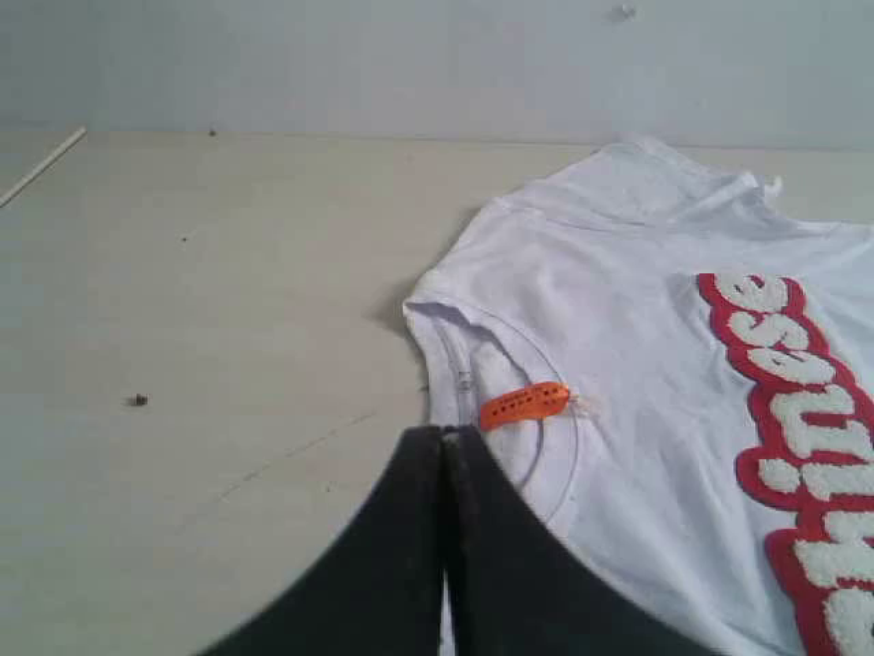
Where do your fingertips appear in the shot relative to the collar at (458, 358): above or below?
below

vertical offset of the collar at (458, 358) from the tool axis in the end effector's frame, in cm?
down 10.3

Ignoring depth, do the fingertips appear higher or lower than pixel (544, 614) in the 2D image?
higher

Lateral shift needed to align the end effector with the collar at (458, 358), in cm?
right 1.3

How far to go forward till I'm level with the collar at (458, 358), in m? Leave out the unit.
0.261

